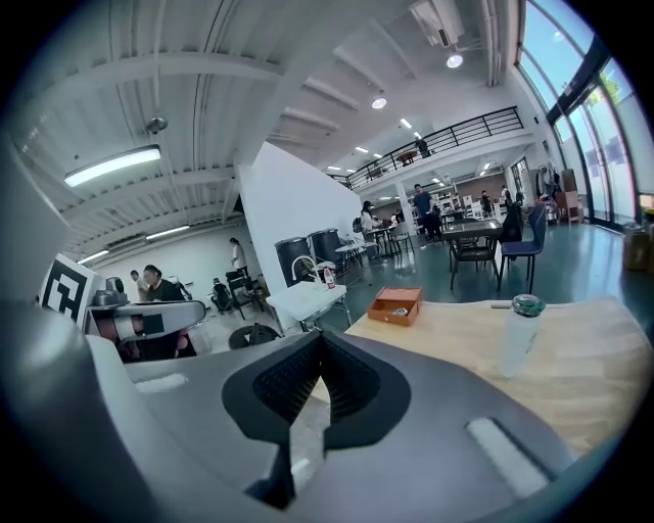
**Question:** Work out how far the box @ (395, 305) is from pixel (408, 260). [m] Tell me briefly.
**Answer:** approx 2.49 metres

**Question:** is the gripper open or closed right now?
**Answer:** partly open

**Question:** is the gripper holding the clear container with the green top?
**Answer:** no

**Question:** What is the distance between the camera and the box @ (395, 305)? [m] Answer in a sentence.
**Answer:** The depth is 0.78 metres.

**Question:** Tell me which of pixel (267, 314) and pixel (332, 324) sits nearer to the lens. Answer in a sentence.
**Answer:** The closer one is pixel (332, 324).

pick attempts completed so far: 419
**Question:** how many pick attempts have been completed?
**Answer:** 419 pick attempts

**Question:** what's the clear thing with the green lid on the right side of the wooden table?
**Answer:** a bottle

